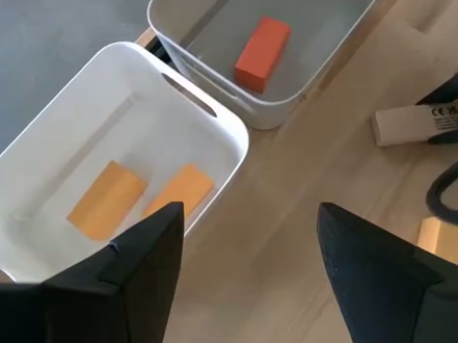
Along the camera's viewing axis, the white bin at column 120, row 116 is 0.32 m out.
Pointing the fingers straight at the orange block at column 261, row 54 calls for a shift of 0.02 m right and 0.04 m up.
Seen from the wrist camera, the white bin at column 120, row 116 is offset from the fingertips by 0.11 m left.
Looking through the camera, the orange block at column 261, row 54 is about 0.30 m away.
